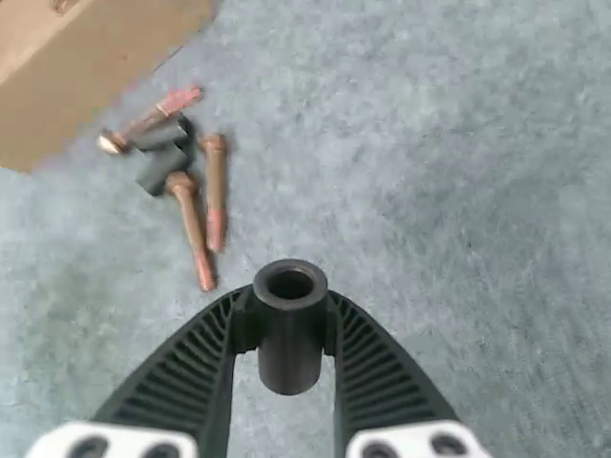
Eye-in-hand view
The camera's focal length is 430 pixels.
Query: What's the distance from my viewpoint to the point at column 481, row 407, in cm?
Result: Looks like 20.6 cm.
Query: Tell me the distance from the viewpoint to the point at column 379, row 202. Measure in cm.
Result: I'd estimate 24.3 cm.
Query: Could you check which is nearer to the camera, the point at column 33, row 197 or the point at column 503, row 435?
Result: The point at column 503, row 435 is in front.
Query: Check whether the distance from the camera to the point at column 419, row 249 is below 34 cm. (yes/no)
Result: Yes.
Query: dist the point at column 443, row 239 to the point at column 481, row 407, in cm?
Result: It comes to 8.4 cm.
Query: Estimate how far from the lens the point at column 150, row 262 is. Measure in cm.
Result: About 27.2 cm.
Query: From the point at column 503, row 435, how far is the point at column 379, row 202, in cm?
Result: It's about 12.9 cm.
